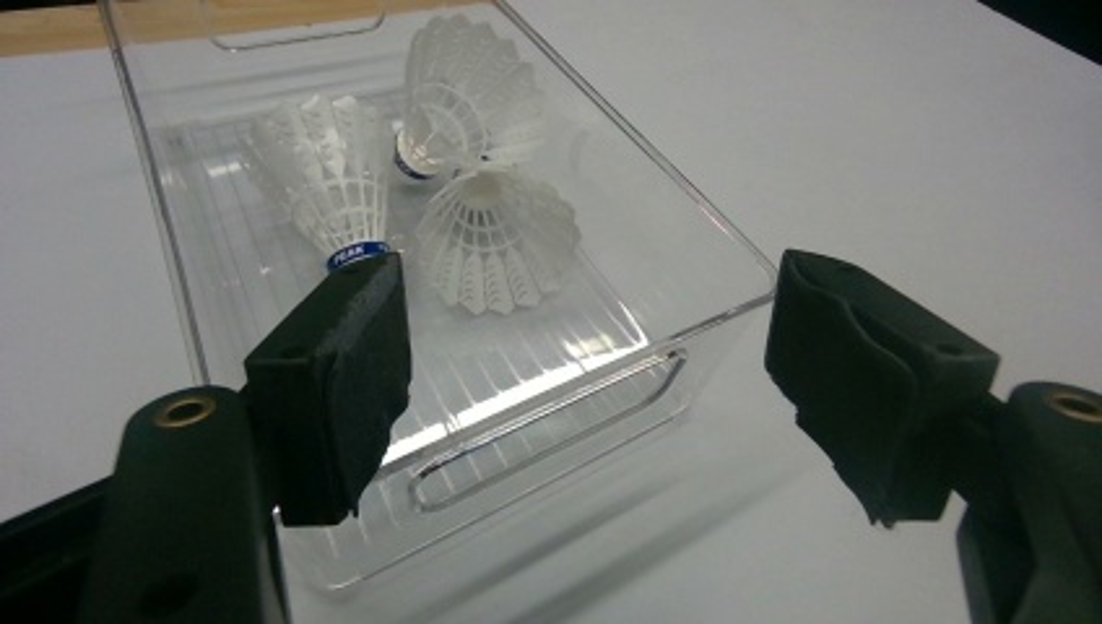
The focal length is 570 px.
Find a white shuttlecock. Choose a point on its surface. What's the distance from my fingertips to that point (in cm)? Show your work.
Where the fingertips would meet: at (576, 287), depth ~ 10.8 cm
White shuttlecock: at (471, 120), depth ~ 25.4 cm
Ahead = object depth - fingertip depth = 25.4 - 10.8 = 14.6 cm
Right of the fingertips ~ -4.1 cm
Down from the fingertips ~ -8.2 cm
Straight-line distance = sqrt(ahead**2 + right**2 + down**2) = sqrt(14.6**2 + (-4.1)**2 + (-8.2)**2) = 17.2 cm
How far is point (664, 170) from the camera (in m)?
0.315
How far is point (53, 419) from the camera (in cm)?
19.1
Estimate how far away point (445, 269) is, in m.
0.248
